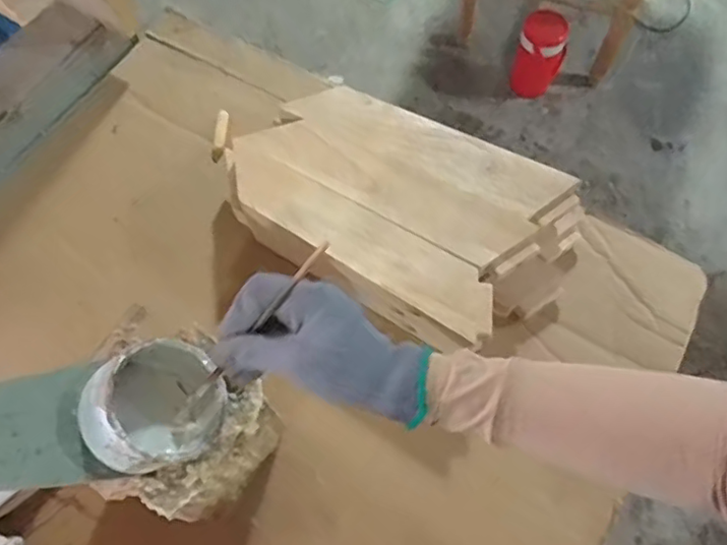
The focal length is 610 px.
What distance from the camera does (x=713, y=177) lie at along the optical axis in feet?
5.065

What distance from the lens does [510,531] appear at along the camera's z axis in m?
0.546

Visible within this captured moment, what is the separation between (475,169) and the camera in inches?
23.38

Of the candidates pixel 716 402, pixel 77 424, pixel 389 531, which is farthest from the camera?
pixel 389 531

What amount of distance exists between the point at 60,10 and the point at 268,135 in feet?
1.096

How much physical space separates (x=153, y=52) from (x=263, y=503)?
555 millimetres

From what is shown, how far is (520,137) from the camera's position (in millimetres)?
1566

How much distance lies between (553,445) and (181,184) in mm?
512

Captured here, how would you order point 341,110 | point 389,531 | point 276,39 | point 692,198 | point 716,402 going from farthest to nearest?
1. point 276,39
2. point 692,198
3. point 341,110
4. point 389,531
5. point 716,402

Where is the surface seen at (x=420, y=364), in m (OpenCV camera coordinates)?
(0.035, 0.056, 0.371)

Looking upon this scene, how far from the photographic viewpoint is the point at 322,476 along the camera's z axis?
56.2cm

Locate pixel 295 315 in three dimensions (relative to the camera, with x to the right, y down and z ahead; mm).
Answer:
(-42, 27, 377)

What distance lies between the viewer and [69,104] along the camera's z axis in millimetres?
741

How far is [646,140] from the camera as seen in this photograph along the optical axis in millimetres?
1562

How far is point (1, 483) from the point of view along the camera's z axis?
372mm

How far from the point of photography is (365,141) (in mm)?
613

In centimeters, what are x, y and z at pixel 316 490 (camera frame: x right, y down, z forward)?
(-4.2, 20.0, 56.0)

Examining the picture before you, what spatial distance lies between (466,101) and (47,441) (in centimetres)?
144.4

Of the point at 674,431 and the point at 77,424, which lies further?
the point at 77,424

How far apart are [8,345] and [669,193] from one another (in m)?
1.455

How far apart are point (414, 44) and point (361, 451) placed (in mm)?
1393

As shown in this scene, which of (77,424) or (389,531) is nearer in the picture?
(77,424)
